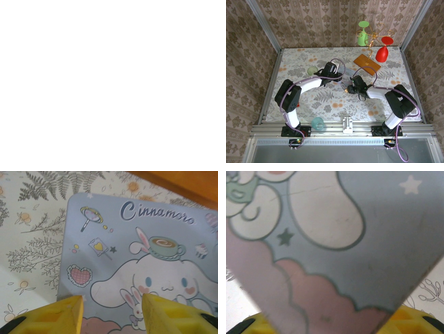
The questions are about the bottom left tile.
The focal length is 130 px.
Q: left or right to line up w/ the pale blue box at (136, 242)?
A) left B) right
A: B
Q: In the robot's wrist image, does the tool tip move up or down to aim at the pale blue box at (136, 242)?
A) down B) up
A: B
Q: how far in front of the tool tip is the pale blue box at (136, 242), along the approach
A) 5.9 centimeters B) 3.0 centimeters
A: B
